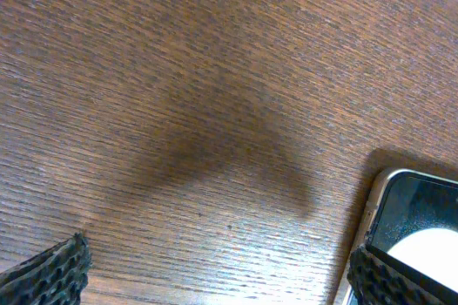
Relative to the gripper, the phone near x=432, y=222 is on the right.
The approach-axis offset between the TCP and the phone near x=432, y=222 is 1.0 in.
